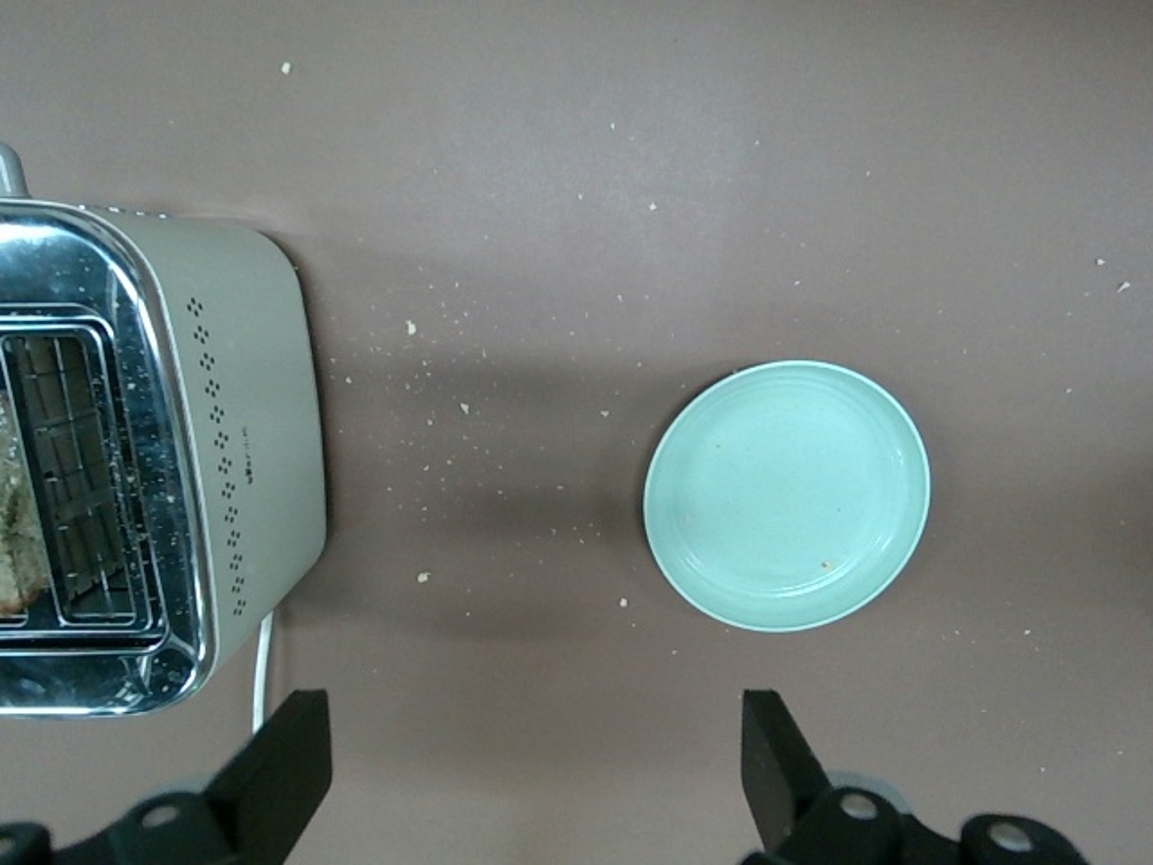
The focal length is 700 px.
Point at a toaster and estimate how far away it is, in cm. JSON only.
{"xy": [163, 464], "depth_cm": 31.3}
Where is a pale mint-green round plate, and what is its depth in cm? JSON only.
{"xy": [786, 487], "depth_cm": 50.2}
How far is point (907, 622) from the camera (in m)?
0.54
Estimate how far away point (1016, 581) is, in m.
0.53
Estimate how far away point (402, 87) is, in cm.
44.0
